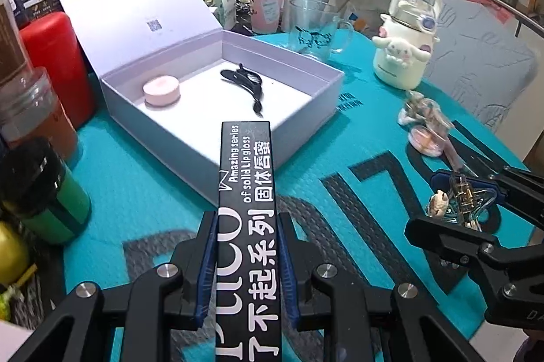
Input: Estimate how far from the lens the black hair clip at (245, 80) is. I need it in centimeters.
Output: 37.4 centimeters
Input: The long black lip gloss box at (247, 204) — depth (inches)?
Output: 4.5 inches
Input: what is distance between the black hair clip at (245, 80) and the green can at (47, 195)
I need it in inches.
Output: 11.4 inches
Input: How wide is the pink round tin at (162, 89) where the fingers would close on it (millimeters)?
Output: 49 millimeters
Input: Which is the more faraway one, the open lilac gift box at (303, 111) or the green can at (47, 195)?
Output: the open lilac gift box
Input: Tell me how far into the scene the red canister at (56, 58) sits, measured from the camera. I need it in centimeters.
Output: 25.1 centimeters
